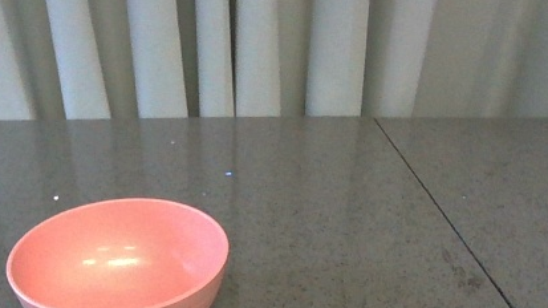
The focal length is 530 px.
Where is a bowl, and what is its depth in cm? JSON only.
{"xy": [120, 272], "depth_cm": 40.1}
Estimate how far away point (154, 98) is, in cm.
70.8
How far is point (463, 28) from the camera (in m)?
0.68
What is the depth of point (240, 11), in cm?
65.5
